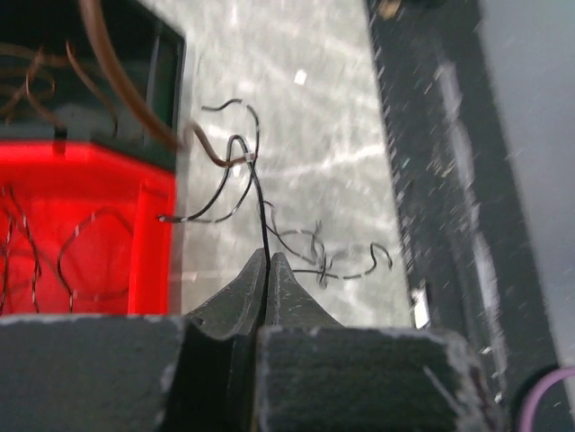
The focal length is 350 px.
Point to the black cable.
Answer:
(261,215)

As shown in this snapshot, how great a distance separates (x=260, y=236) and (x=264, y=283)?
17.5 centimetres

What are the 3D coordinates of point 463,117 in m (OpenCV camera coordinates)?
(0.166, -0.094, 0.327)

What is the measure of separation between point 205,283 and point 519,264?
10.42 inches

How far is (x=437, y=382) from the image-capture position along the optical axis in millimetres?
31

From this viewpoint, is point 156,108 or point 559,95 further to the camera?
point 559,95

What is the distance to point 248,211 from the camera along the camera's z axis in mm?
285

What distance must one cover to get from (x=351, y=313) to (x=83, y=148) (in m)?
0.218

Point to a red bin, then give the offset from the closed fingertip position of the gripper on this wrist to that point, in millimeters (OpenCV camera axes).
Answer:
[90, 224], offset (-142, -13, 114)

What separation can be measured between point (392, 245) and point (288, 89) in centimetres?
16.4

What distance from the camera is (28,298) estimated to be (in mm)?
246

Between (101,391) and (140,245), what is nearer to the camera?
(101,391)

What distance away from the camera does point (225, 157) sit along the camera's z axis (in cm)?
29.2

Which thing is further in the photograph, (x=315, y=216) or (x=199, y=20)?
(x=199, y=20)

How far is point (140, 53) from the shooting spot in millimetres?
288

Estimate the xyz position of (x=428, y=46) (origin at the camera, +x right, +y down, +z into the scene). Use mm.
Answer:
(139, -168, 342)

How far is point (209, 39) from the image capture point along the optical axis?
31.6cm

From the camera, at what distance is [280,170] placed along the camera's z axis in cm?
29.6

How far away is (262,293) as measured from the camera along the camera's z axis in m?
0.098
